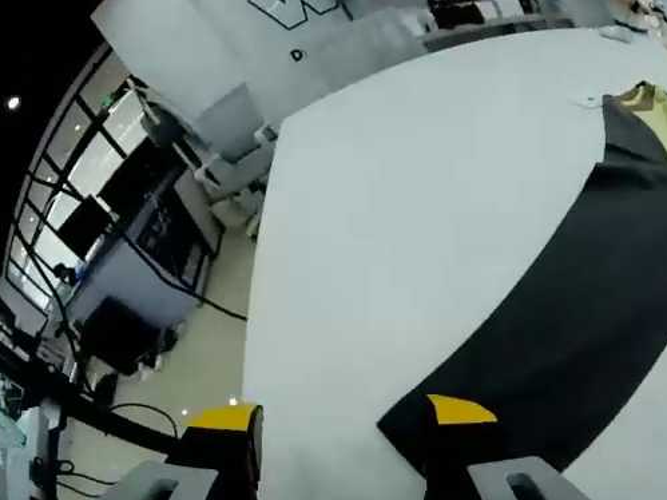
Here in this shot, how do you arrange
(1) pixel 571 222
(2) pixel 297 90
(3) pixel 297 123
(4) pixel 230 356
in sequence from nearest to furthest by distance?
(1) pixel 571 222 < (3) pixel 297 123 < (4) pixel 230 356 < (2) pixel 297 90

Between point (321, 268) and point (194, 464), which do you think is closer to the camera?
point (194, 464)

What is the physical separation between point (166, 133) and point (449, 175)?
217.8 cm

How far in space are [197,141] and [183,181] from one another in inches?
12.82

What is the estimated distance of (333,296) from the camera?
21.8cm

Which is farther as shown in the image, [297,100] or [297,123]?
[297,100]

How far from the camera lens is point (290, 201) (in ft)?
1.21

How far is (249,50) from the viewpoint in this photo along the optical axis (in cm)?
179.6

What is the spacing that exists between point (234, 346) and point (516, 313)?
1.52m

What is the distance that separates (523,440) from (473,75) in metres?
0.56

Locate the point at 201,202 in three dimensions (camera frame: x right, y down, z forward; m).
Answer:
(-1.038, -0.391, 2.052)

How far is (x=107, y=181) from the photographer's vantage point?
92.73 inches

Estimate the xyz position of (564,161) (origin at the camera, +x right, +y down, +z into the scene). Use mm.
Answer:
(211, -89, 188)

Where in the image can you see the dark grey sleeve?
(599,290)

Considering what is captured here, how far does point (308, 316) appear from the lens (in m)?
0.22

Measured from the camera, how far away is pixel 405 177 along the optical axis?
28.0 centimetres

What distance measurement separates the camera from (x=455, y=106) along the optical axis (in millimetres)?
349

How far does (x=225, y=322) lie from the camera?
1.61 m
